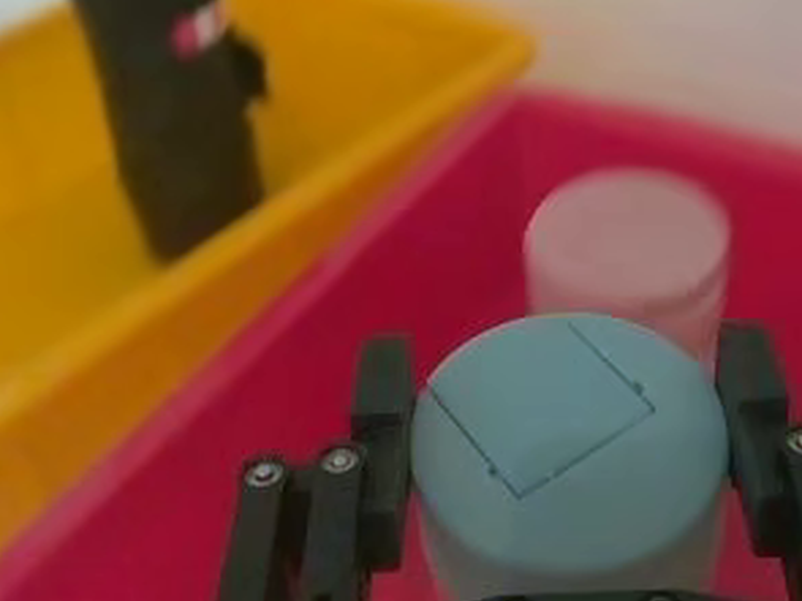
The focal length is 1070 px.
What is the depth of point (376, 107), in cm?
42.4
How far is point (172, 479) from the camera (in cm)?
23.7
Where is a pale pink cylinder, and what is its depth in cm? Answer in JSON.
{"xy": [623, 262], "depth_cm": 25.5}
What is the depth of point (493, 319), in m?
0.357
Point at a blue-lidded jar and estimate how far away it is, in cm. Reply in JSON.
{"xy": [558, 444], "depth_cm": 15.4}
